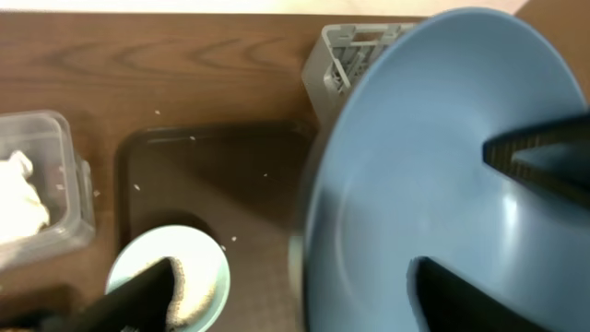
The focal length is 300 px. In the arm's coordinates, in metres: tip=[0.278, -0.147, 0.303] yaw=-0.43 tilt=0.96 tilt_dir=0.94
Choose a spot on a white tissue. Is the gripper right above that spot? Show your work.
White tissue: pixel (23, 211)
Spot straight below the gripper: (224, 305)
Error right in the image ~ -0.224 m
Error up in the image ~ 0.086 m
Image right, in the arm's axes = (cos(yaw), sin(yaw)) = (cos(-0.43), sin(-0.43)) = (0.909, -0.417)
Image up, in the arm's axes = (-sin(yaw), cos(yaw)) = (0.417, 0.909)
Move = error right * image right + error up * image up = -0.224 * (0.909, -0.417) + 0.086 * (0.417, 0.909) = (-0.168, 0.172) m
Target = tip + move = (0.278, -0.147) + (-0.168, 0.172) = (0.110, 0.025) m
Distance to move = sqrt((-0.168)**2 + 0.172**2) = 0.240 m
Lined up (within 0.02 m)? 0.240 >= 0.02, so no
